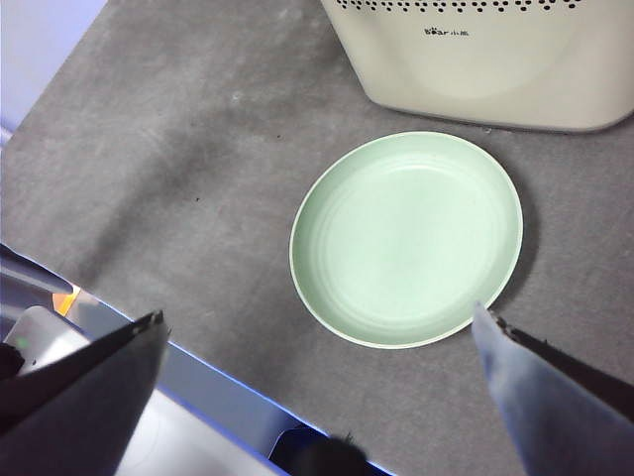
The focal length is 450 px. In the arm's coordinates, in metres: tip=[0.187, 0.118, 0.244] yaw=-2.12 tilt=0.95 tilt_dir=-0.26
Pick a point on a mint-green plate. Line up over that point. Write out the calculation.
Mint-green plate: at (406, 235)
Spot straight below the gripper: (441, 425)
Offset right in the picture ≈ -0.009 m
Offset up in the picture ≈ 0.151 m
Picture right, in the arm's axes = (cos(yaw), sin(yaw)) = (cos(-2.12), sin(-2.12)) = (-0.522, -0.853)
Picture up, in the arm's axes = (-sin(yaw), cos(yaw)) = (0.853, -0.522)
Move = offset right · picture right + offset up · picture up = -0.009 · (-0.522, -0.853) + 0.151 · (0.853, -0.522) = (0.134, -0.071) m
Goal = tip + move = (0.187, 0.118) + (0.134, -0.071) = (0.321, 0.047) m
Length of the move = √(0.134² + (-0.071)²) = 0.152 m
Already lined up (within 0.02 m)? 0.152 ≥ 0.02, so no
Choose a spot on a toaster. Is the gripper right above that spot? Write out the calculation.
Toaster: at (522, 63)
Spot straight below the gripper: (441, 425)
Offset right in the picture ≈ 0.097 m
Offset up in the picture ≈ 0.217 m
Picture right, in the arm's axes = (cos(yaw), sin(yaw)) = (cos(-2.12), sin(-2.12)) = (-0.522, -0.853)
Picture up, in the arm's axes = (-sin(yaw), cos(yaw)) = (0.853, -0.522)
Move = offset right · picture right + offset up · picture up = 0.097 · (-0.522, -0.853) + 0.217 · (0.853, -0.522) = (0.134, -0.196) m
Goal = tip + move = (0.187, 0.118) + (0.134, -0.196) = (0.321, -0.078) m
Length of the move = √(0.134² + (-0.196)²) = 0.237 m
Lined up (within 0.02 m)? 0.237 ≥ 0.02, so no
